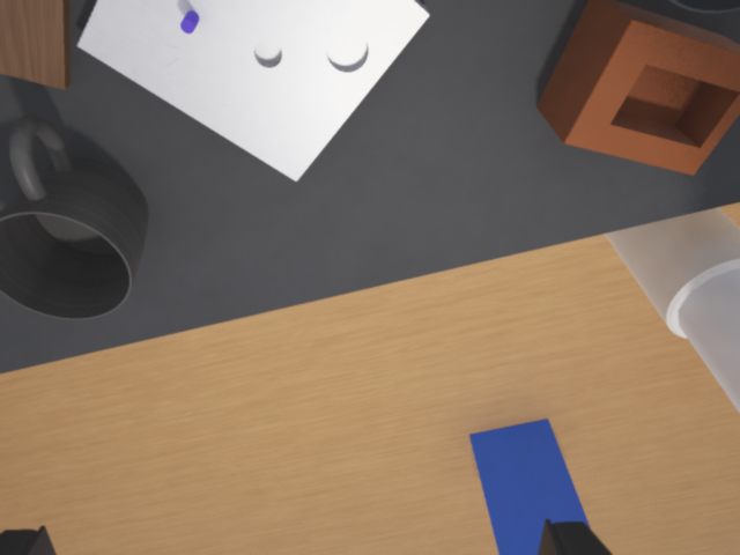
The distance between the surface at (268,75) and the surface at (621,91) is 18 cm.
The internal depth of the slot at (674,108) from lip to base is 3 cm.
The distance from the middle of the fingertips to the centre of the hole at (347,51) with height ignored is 3 cm.
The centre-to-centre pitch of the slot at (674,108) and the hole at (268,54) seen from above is 21 cm.
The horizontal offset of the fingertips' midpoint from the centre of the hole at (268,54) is 3 cm.
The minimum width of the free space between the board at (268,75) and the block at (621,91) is 9 cm.
